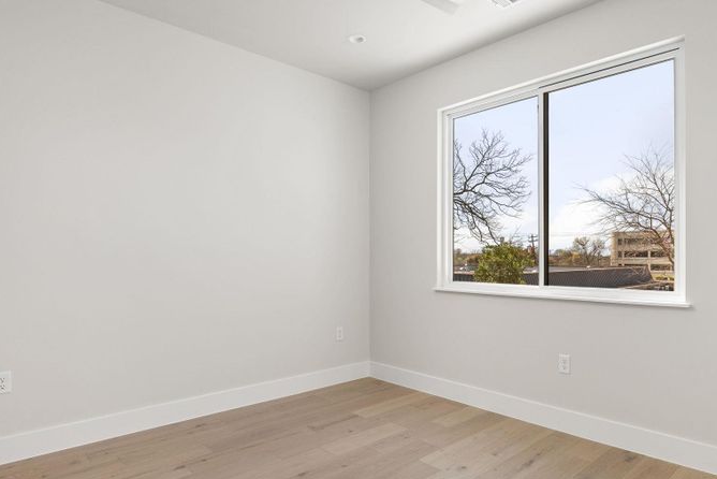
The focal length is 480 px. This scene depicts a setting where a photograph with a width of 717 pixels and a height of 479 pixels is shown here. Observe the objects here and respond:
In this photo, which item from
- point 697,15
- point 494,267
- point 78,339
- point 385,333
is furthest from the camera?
point 385,333

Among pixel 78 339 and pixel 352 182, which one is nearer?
pixel 78 339

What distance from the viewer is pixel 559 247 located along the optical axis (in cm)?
309

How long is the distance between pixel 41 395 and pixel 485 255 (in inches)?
116

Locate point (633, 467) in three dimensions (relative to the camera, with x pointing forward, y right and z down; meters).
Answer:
(2.34, 1.44, 1.19)

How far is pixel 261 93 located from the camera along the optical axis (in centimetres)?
373

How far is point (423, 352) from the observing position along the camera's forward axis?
12.7ft

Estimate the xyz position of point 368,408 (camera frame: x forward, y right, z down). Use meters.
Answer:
(3.40, 0.08, 1.22)

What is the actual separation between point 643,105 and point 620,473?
2.04 m

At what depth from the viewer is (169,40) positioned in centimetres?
328

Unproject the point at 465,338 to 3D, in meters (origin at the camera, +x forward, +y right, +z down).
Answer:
(3.53, 0.81, 0.75)

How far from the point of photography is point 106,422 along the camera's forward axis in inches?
116

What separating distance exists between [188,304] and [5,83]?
5.20 ft

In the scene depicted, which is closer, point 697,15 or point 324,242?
point 697,15

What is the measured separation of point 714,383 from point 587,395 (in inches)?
27.0

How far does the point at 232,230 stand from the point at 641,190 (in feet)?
8.95

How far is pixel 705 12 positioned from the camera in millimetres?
2342

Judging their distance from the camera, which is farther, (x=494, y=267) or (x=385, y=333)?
(x=385, y=333)

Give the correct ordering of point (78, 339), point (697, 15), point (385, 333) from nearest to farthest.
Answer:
point (697, 15) < point (78, 339) < point (385, 333)

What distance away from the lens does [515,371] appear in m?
3.17

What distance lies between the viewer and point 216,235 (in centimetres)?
347

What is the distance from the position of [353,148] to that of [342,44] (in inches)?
41.1

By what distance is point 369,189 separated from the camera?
443cm
